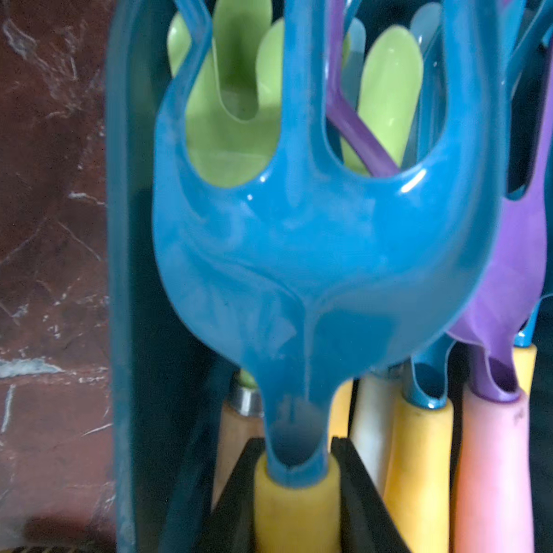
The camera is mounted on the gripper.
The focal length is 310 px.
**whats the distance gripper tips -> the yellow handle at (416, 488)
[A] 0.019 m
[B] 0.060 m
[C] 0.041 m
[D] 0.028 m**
C

